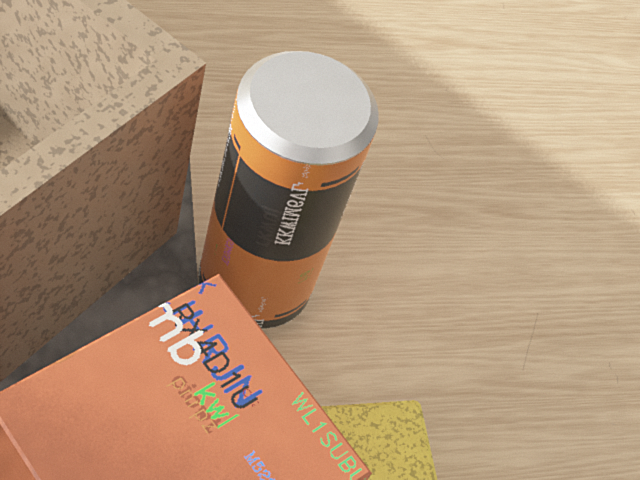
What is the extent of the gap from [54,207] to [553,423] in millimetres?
250

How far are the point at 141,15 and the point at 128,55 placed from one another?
0.64 inches

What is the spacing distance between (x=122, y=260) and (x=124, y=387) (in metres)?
0.209

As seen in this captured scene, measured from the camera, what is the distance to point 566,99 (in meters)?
0.613

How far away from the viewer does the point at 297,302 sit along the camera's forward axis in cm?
47.9

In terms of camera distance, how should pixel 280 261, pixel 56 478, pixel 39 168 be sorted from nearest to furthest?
pixel 56 478 → pixel 39 168 → pixel 280 261

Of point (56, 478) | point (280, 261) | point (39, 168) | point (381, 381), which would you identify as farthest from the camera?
point (381, 381)

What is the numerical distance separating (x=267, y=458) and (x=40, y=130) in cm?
28.2

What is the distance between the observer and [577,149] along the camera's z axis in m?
0.594

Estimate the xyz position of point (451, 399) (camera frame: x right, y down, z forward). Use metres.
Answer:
(0.060, 0.073, 0.494)

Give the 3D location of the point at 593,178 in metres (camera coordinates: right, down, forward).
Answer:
(0.147, -0.033, 0.585)

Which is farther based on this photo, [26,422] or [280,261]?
[280,261]

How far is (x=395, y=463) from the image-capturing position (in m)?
0.428

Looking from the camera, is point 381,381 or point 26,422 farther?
point 381,381

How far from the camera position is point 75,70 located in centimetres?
45.1

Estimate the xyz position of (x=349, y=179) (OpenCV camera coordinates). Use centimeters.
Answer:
(1.1, -2.3, 40.6)

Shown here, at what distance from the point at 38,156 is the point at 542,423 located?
10.23 inches

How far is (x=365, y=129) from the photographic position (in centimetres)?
39.3

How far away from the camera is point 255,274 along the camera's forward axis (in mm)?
449

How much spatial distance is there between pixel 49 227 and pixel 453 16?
12.59 inches

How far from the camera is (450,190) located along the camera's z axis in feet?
1.838

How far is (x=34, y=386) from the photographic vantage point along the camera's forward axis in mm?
269

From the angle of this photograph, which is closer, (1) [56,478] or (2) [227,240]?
(1) [56,478]
